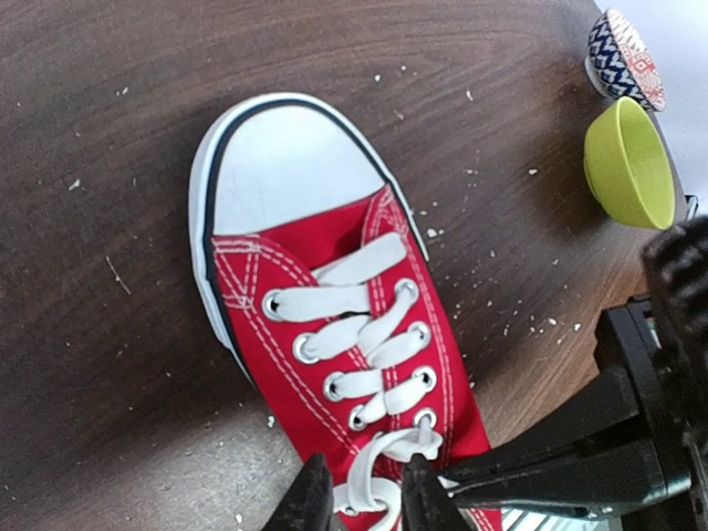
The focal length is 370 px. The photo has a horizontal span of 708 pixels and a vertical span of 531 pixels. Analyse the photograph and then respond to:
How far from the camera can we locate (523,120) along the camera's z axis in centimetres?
23.6

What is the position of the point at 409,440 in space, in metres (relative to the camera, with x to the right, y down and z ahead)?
(0.016, 0.056, 0.119)

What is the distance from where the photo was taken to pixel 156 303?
5.23 inches

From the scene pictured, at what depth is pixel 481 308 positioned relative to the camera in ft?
0.663

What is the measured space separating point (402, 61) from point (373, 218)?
128mm

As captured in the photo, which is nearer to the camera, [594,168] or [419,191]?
[419,191]

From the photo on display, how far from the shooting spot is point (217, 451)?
0.137 m

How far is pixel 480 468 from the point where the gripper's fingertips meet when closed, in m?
0.045

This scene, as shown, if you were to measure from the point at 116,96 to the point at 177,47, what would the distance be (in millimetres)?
38

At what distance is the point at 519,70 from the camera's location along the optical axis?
24.4 cm

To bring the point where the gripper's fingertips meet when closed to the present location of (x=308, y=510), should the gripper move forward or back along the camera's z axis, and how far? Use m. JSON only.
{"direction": "back", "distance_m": 0.028}

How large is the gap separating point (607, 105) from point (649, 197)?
122 mm

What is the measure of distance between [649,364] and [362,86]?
0.182 meters

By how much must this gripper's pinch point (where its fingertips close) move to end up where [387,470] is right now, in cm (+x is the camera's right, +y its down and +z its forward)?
(0.7, 1.3, 2.3)

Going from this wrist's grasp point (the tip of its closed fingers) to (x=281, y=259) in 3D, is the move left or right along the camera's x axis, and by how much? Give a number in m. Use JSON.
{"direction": "left", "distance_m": 0.026}

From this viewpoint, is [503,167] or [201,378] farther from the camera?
[503,167]

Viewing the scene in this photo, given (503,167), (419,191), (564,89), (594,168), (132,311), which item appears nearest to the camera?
(132,311)

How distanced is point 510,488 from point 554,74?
0.321 meters

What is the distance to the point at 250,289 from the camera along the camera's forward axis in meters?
0.110

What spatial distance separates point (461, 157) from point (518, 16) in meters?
0.189

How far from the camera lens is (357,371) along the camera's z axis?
12.3 centimetres

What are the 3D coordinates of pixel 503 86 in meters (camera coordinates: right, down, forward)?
(0.101, -0.136, 0.232)

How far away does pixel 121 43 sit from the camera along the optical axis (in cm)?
12.8

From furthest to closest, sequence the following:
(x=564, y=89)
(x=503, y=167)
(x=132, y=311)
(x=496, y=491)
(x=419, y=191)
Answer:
(x=564, y=89) > (x=503, y=167) > (x=419, y=191) > (x=132, y=311) > (x=496, y=491)

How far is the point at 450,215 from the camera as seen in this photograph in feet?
0.648

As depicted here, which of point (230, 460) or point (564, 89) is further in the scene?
point (564, 89)

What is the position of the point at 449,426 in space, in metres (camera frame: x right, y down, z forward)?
(0.032, 0.056, 0.130)
